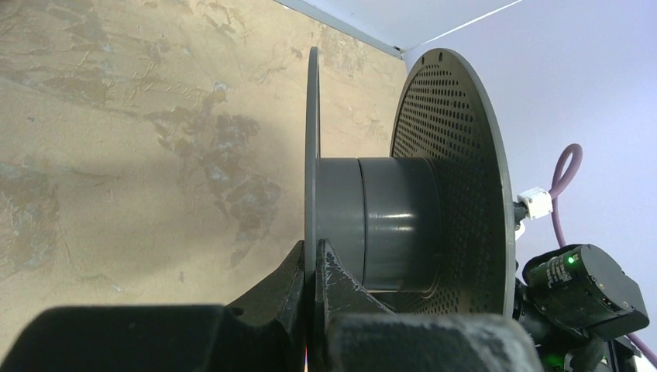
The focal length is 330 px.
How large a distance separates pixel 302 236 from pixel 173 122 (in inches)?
8.11

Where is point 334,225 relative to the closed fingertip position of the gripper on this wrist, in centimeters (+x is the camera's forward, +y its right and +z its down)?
(0.2, 0.8, -0.9)

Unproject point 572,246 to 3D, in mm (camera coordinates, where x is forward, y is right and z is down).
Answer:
(284, 206, 50)

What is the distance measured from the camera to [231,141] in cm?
37.0

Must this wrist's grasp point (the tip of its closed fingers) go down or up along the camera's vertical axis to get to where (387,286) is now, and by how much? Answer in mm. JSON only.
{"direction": "down", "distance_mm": 24}

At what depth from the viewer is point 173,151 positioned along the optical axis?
31.6 cm

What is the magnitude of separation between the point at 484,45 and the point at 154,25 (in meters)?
0.683

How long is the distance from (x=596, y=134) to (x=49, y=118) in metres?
0.818

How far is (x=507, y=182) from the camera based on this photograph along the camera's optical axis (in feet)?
0.371

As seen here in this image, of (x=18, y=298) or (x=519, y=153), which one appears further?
(x=519, y=153)

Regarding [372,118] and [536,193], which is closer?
[536,193]

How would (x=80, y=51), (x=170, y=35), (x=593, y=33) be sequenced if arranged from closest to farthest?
(x=80, y=51) < (x=170, y=35) < (x=593, y=33)

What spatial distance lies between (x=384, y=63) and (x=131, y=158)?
0.572 m

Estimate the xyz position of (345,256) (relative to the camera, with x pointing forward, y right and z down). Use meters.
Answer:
(0.153, 0.006, 0.031)

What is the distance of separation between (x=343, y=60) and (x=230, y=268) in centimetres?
41.1

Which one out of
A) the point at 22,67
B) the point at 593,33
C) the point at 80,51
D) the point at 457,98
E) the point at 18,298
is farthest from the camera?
the point at 593,33

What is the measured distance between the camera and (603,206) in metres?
0.638

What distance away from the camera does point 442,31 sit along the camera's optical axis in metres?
0.776

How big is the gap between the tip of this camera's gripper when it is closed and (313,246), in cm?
3.9

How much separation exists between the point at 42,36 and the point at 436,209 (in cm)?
31.1

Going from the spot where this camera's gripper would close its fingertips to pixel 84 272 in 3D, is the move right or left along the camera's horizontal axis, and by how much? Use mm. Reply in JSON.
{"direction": "left", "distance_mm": 179}

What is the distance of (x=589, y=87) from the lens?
63.5 centimetres

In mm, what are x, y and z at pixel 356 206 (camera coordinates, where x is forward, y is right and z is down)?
(154, 11, 8)

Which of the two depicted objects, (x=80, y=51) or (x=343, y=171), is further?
(x=80, y=51)

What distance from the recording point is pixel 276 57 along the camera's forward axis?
0.451 m

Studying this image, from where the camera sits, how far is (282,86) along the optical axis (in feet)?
1.479

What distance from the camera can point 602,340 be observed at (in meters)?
0.280
